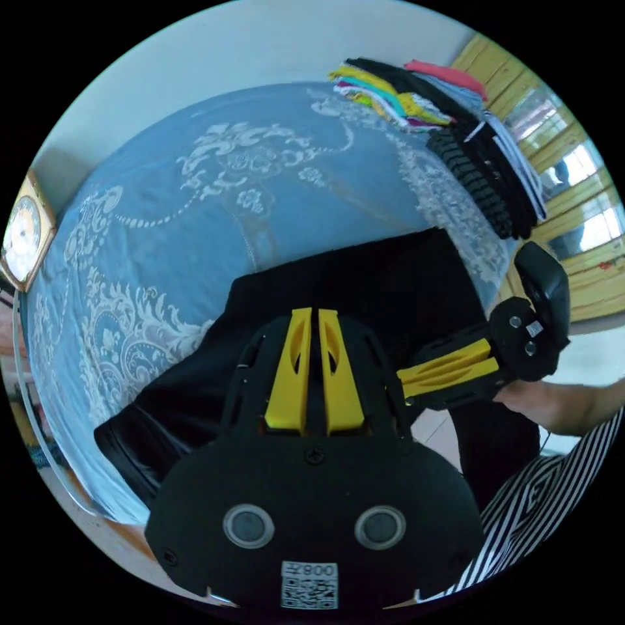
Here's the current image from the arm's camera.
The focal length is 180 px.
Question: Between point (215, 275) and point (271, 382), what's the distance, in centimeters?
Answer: 22.8 centimeters.

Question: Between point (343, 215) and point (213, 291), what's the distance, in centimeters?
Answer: 24.2 centimeters.

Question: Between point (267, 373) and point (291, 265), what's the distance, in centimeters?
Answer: 19.8 centimeters.

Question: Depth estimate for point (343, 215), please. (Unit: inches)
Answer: 11.1 inches.

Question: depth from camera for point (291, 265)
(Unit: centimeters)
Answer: 25.0 centimeters.

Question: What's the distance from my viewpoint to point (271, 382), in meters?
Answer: 0.075 meters.

